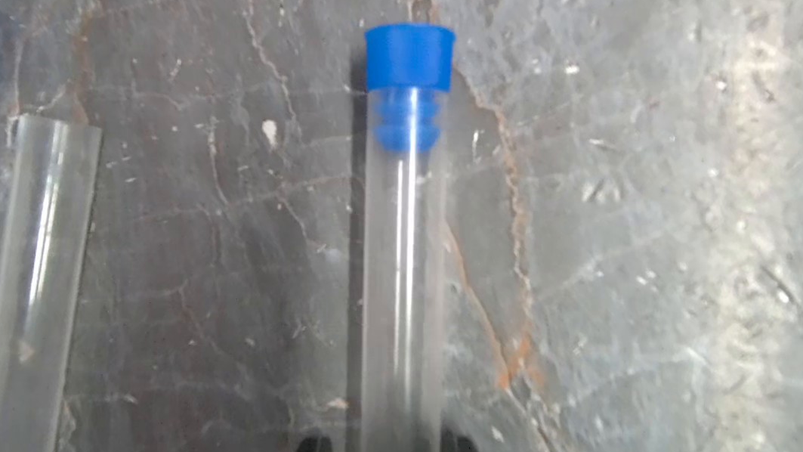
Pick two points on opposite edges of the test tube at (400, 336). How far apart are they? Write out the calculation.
True size ≈ 1.6 cm
Edge pixels: (363, 336), (444, 337)
Apparent size = √((444 − 363)² + (337 − 336)²) = 81 px
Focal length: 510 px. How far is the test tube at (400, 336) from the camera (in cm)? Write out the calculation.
Depth = focal length × true size ÷ apparent size = 510 × 1.6 ÷ 81 = 10.1 cm
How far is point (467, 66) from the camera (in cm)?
10.1
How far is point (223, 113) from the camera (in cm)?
11.0
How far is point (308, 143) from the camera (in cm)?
10.6
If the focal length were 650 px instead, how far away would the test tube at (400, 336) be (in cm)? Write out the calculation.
Depth = focal length × true size ÷ apparent size = 650 × 1.6 ÷ 81 = 12.8 cm
